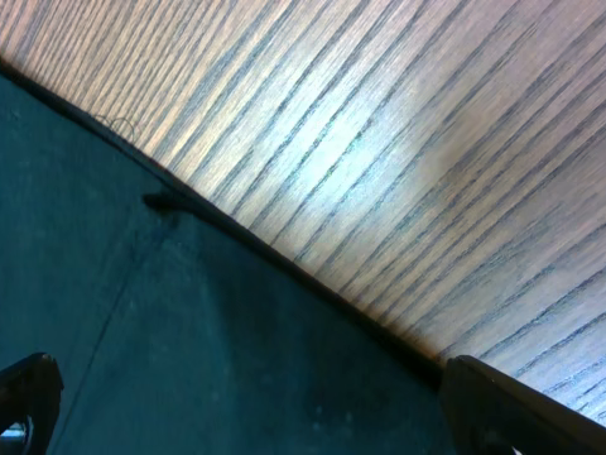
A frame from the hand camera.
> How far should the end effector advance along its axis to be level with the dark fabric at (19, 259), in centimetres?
Approximately 10.3 centimetres
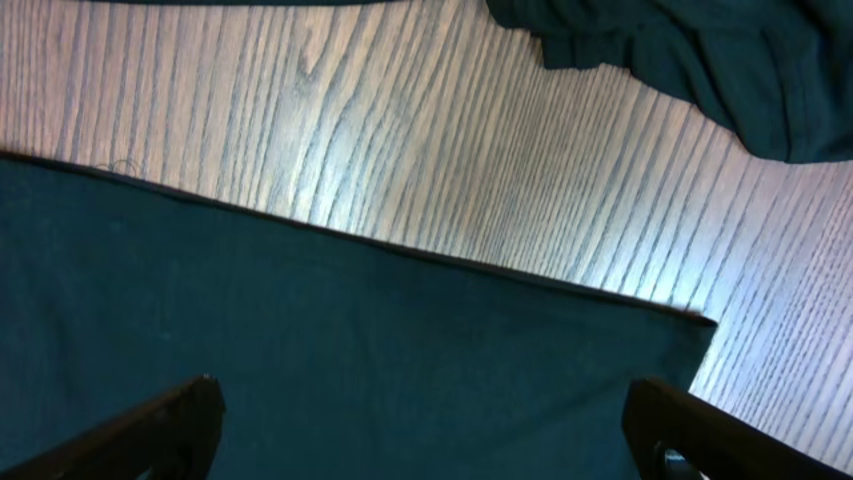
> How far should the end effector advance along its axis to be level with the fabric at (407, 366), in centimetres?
Approximately 12.1 centimetres
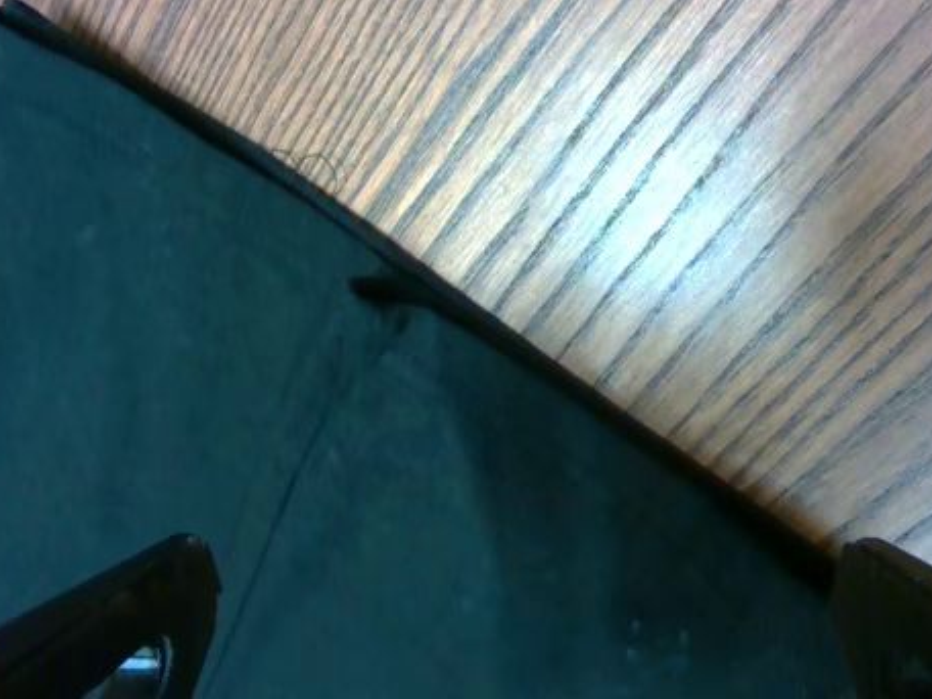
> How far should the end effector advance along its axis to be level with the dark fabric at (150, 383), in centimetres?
Approximately 10.3 centimetres
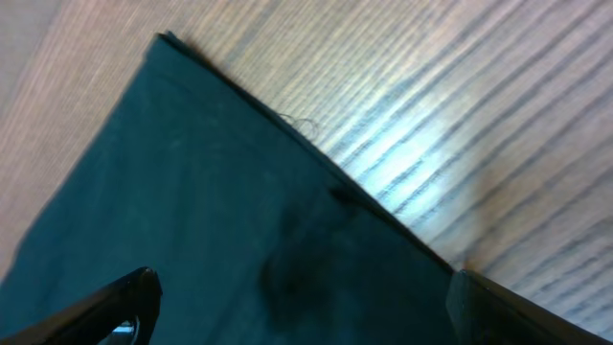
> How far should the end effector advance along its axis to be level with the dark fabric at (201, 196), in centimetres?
Approximately 8.5 centimetres
